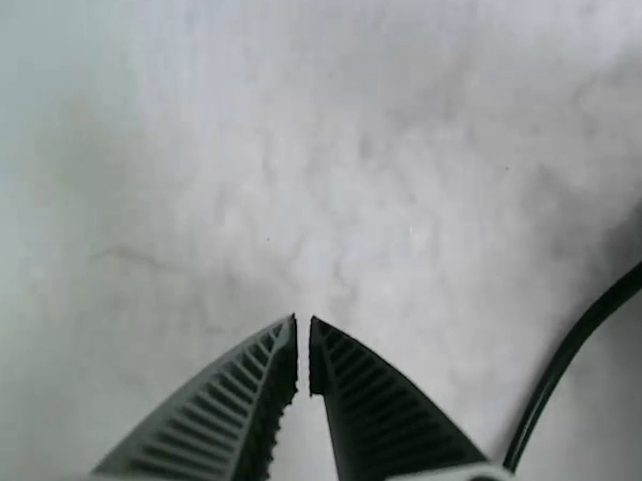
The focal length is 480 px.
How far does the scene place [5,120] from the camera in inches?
7.55

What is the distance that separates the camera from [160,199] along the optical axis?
17.5 centimetres

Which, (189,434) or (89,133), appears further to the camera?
(89,133)

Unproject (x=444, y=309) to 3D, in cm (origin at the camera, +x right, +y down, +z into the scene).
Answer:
(3.9, 2.2, 15.2)

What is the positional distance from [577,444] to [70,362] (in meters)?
0.17

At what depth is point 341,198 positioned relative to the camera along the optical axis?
16.2 cm

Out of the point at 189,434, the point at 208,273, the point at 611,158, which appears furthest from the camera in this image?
the point at 208,273

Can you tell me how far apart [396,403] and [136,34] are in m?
0.16

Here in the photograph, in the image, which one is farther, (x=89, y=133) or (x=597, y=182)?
(x=89, y=133)

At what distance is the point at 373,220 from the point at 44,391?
0.14 m

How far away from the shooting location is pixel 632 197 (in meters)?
0.14

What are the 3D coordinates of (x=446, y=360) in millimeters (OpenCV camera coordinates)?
(39, 37, 150)

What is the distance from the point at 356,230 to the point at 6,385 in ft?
0.47

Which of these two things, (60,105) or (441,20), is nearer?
(441,20)

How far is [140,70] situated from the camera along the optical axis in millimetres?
181

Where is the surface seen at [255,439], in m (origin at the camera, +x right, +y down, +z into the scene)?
(-0.012, 0.037, 0.090)

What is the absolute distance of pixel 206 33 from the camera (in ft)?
0.58

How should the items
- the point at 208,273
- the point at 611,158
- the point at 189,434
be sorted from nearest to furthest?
the point at 189,434 → the point at 611,158 → the point at 208,273

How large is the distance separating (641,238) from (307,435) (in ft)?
0.39

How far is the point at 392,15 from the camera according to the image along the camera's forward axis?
163 millimetres

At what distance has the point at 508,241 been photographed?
15.0cm

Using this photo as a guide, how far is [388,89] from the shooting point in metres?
0.16

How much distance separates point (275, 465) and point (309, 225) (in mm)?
79
